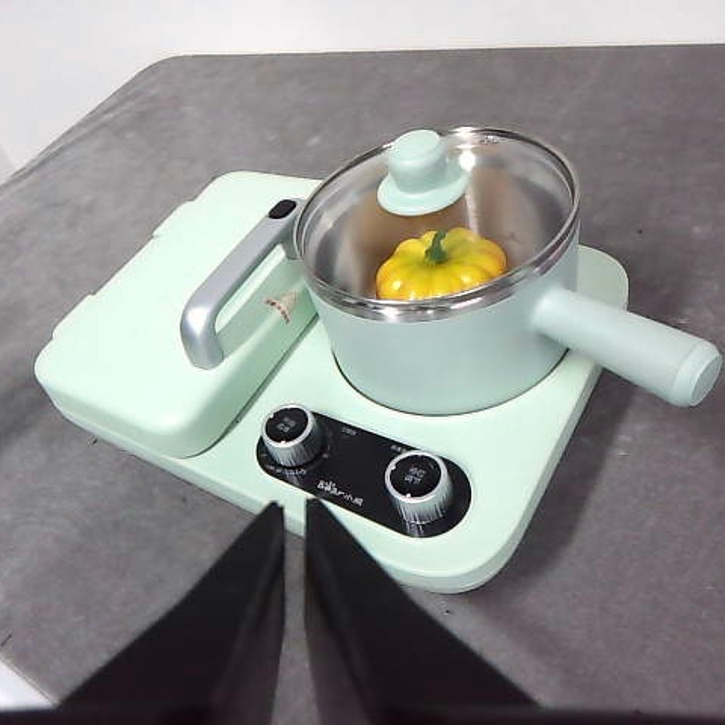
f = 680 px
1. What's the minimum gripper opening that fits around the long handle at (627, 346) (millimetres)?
Maybe 29 millimetres.
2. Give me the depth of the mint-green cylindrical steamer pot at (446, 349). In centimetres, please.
That's 35.3 centimetres.
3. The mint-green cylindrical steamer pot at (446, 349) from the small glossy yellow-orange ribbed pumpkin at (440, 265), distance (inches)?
About 3.0 inches apart.
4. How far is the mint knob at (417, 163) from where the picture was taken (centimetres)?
That's 34.6 centimetres.
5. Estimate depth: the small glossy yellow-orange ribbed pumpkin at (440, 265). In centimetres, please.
Around 40.8 centimetres.
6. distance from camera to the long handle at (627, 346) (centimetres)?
That's 31.6 centimetres.
